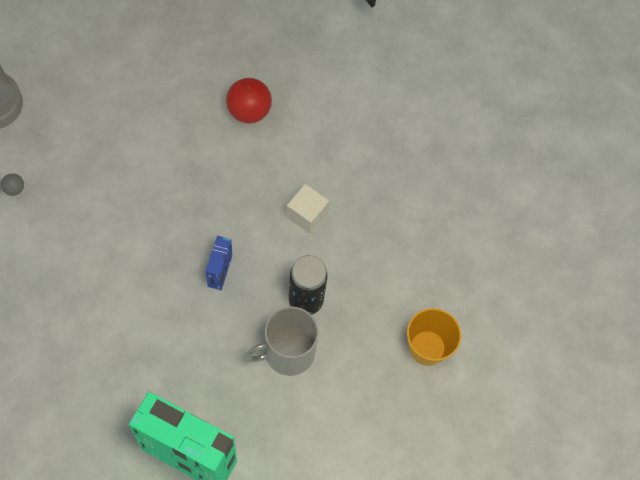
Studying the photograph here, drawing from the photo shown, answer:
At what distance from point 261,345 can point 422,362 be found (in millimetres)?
279

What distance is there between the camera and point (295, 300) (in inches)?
71.65

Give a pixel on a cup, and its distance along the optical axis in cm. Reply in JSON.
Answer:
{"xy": [433, 336], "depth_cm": 187.1}

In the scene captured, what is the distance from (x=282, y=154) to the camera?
199.2 centimetres

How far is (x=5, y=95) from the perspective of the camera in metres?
1.92

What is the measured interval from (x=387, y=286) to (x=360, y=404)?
8.52 inches

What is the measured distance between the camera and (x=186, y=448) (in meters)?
1.59

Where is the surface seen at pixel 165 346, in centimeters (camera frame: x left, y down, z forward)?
(26.2, 18.1, 184.6)

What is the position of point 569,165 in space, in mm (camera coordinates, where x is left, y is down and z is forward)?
(-461, -138, 2011)

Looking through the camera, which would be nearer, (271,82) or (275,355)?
(275,355)

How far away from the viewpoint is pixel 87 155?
197.2 cm

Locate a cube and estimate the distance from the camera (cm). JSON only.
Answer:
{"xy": [307, 208], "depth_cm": 189.5}

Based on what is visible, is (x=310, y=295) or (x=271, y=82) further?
(x=271, y=82)

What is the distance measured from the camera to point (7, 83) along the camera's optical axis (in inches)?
74.46

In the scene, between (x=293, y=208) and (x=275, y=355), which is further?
(x=293, y=208)

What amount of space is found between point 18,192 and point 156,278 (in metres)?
0.29

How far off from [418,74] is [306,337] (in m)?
0.56

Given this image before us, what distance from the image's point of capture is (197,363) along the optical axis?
1.84m

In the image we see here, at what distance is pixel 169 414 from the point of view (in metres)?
1.60
